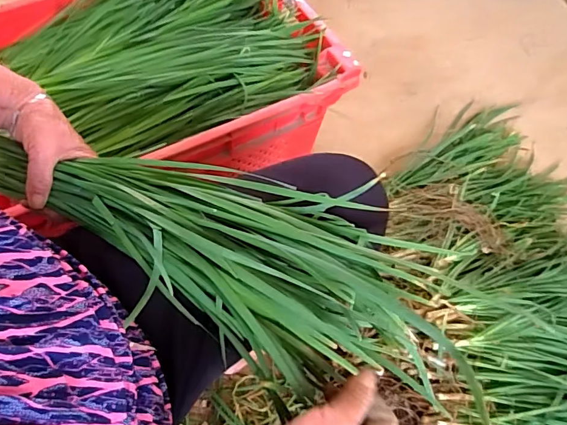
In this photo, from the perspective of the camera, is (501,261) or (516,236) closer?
(501,261)

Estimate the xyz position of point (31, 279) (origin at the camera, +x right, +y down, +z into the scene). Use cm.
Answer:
(-16.3, 4.3, 26.4)

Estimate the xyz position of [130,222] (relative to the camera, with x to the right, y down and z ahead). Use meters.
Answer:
(-0.143, 0.010, 0.396)

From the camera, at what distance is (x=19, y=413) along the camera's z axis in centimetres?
20.9

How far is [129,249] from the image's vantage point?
0.402 metres

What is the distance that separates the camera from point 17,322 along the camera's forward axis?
0.768 feet

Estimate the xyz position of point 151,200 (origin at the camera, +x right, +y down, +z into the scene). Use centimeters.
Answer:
(-12.1, -1.0, 38.9)

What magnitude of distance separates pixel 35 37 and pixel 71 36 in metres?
0.064

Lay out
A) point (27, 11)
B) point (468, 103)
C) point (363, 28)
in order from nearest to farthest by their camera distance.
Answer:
point (27, 11) < point (468, 103) < point (363, 28)

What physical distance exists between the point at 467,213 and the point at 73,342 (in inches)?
32.12

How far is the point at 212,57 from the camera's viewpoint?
730mm

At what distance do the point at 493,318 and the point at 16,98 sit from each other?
27.60 inches

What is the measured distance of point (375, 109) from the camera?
1.173 metres

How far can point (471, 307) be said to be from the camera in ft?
2.310

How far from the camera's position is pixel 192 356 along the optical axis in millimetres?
398

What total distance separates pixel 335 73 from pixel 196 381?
1.754 feet

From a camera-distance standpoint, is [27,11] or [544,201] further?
[544,201]

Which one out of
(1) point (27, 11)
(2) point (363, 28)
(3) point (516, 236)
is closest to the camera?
(1) point (27, 11)

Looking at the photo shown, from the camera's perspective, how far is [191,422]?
2.343ft

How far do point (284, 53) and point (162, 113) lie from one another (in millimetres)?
241

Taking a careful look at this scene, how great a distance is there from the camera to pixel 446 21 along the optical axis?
1.391 metres

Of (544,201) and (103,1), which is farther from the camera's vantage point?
(544,201)

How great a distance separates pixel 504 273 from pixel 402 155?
0.376m
